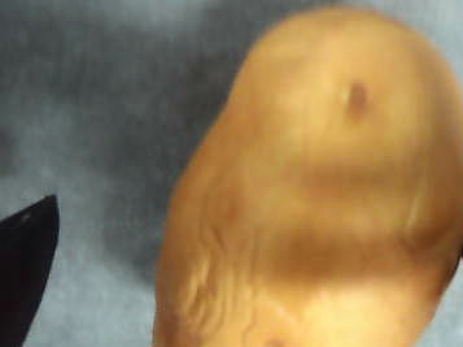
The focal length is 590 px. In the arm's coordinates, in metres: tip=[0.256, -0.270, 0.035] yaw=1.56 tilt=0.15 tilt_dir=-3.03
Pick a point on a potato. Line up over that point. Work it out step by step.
Potato: at (322, 204)
Spot straight below the gripper: (258, 213)
Error right in the image ~ 0.012 m
Error up in the image ~ 0.014 m
Image right, in the arm's axes = (cos(yaw), sin(yaw)) = (cos(1.56), sin(1.56)) = (0.011, 1.000)
Image up, in the arm's axes = (-sin(yaw), cos(yaw)) = (-1.000, 0.011)
Move = error right * image right + error up * image up = 0.012 * (0.011, 1.000) + 0.014 * (-1.000, 0.011) = (-0.014, 0.012) m
Target = tip + move = (0.256, -0.270) + (-0.014, 0.012) = (0.242, -0.258) m
Distance to move = sqrt((-0.014)**2 + 0.012**2) = 0.018 m
Lined up already (within 0.02 m)? 0.018 < 0.02, so yes
